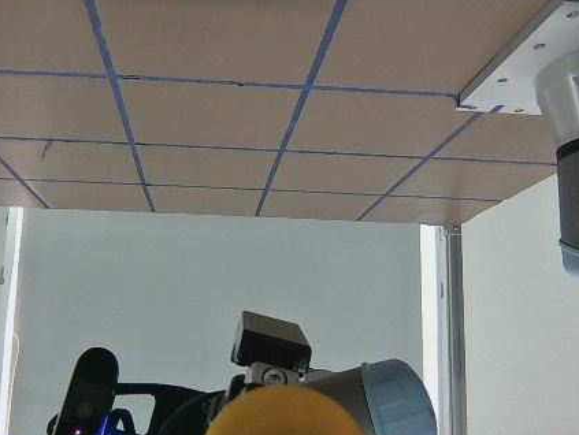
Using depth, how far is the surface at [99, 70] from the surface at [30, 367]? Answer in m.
Approx. 1.98 m.
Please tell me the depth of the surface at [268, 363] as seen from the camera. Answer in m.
Approx. 0.23 m.
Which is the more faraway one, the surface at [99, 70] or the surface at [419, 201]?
The surface at [419, 201].
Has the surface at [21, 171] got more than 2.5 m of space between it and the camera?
No.
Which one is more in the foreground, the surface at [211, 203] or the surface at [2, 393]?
The surface at [211, 203].
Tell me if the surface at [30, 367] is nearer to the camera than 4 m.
Yes.
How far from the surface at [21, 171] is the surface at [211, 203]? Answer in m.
Approx. 0.41 m.
